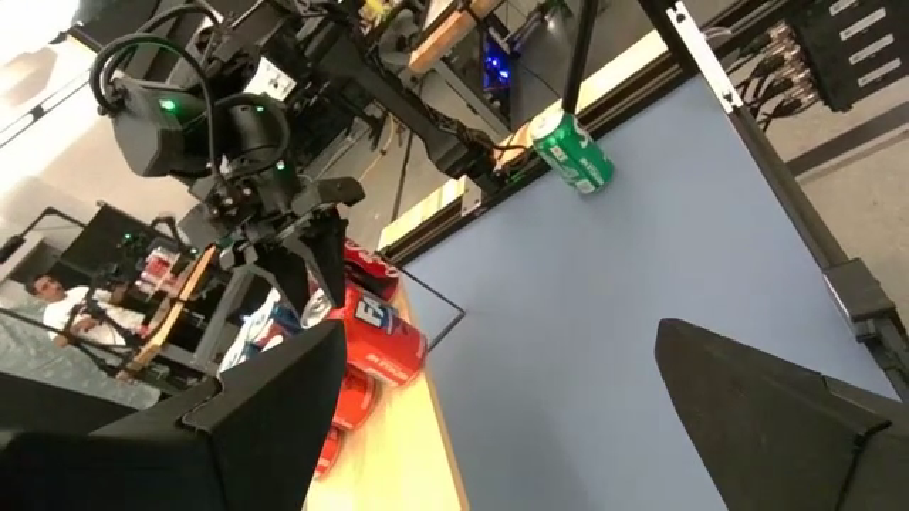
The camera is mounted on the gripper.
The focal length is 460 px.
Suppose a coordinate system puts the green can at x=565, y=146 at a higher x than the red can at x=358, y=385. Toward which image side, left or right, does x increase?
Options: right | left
right
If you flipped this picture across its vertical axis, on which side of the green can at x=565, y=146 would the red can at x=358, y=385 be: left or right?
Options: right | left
right
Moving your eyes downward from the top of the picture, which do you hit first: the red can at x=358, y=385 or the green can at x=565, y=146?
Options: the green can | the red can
the green can
